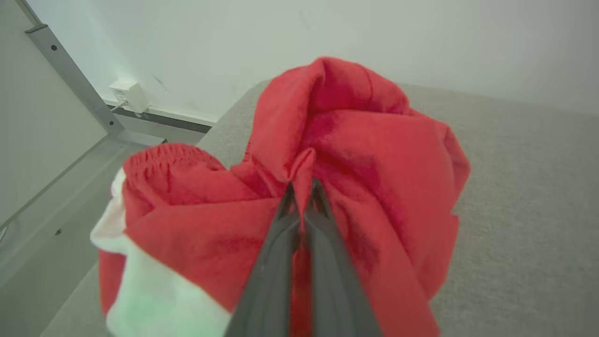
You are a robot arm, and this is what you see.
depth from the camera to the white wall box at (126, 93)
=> That's 0.665 m.
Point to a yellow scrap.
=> This image doesn't seem to have a yellow scrap in it.
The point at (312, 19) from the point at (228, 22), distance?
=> About 0.183 m apart.
